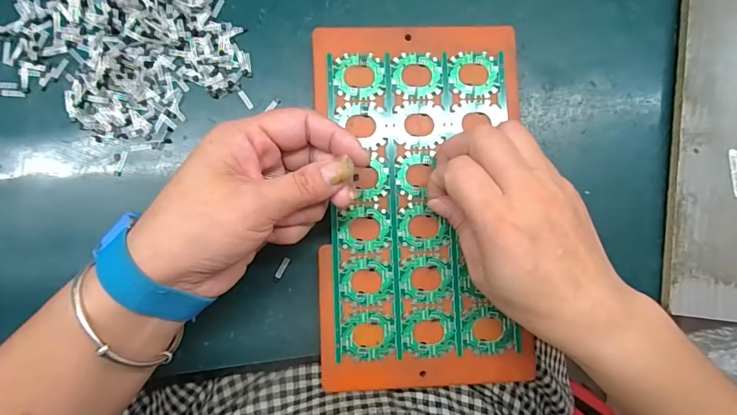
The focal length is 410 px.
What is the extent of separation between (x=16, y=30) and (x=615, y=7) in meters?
0.422

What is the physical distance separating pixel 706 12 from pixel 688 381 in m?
0.253

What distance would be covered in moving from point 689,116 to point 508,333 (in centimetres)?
20.0

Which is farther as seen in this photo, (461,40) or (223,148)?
(461,40)

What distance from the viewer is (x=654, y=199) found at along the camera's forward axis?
0.978 feet

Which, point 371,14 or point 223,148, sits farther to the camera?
point 371,14

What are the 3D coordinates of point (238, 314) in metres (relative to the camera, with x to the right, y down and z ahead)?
(-0.087, 0.072, 0.279)

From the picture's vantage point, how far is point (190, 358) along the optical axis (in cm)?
27.4

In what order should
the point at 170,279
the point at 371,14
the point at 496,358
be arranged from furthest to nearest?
the point at 371,14 → the point at 496,358 → the point at 170,279

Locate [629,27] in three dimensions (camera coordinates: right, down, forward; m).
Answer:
(0.192, -0.133, 0.305)

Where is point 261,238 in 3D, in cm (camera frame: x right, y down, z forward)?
(-5.3, 1.6, 20.7)

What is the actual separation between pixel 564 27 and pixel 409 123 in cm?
14.1

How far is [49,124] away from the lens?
0.277 meters

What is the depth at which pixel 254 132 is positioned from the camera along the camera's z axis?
21.5 centimetres

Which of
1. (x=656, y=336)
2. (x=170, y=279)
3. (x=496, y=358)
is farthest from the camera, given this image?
(x=496, y=358)

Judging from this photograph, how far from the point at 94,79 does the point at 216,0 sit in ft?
0.322

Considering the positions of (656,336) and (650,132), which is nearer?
(656,336)

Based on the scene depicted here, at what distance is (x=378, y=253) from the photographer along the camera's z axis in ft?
0.888

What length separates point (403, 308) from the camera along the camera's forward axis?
10.58 inches

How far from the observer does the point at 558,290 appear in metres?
0.212

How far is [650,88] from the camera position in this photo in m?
0.301

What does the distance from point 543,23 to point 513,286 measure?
20.3 cm

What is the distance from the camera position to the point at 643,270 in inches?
11.60
